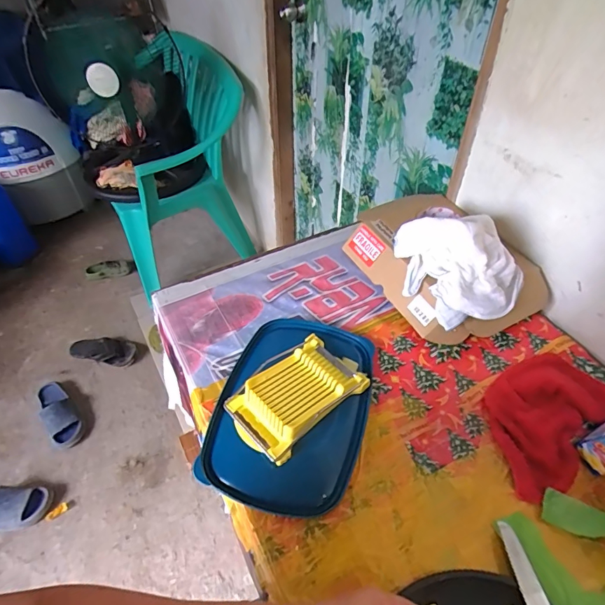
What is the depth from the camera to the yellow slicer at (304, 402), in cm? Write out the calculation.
Edges: (249, 446), (347, 358)
Actual size across the view ≈ 19.8 cm
Apparent size = √((347 - 249)² + (446 - 358)²) = 132 px
Focal length ≈ 420 px
Depth = focal length · actual size / apparent size = 420 · 19.8 / 132 = 63.0 cm
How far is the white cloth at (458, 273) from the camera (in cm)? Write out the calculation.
Edges: (405, 273), (523, 274)
Actual size across the view ≈ 19.5 cm
Apparent size = √((523 - 405)² + (274 - 273)²) = 118 px
Depth = focal length · actual size / apparent size = 420 · 19.5 / 118 = 69.4 cm
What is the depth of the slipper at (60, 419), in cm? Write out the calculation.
Edges: (44, 385), (74, 445)
Actual size across the view ≈ 23.4 cm
Apparent size = √((74 - 44)² + (445 - 385)²) = 67 px
Depth = focal length · actual size / apparent size = 420 · 23.4 / 67 = 146.7 cm
